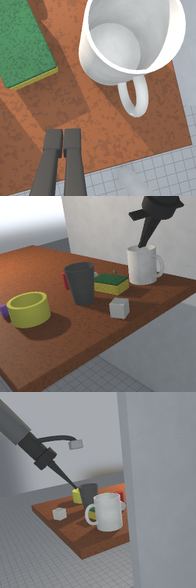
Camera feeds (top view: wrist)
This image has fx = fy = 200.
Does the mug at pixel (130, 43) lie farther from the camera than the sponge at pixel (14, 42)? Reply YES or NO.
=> YES
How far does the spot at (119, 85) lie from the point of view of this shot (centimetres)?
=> 22.0 cm
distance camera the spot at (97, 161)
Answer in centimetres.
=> 24.1 cm
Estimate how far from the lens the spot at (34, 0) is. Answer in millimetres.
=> 236 mm
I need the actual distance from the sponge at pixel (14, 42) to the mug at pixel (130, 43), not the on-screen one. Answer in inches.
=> 5.2 in
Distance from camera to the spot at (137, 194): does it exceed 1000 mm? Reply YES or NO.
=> NO
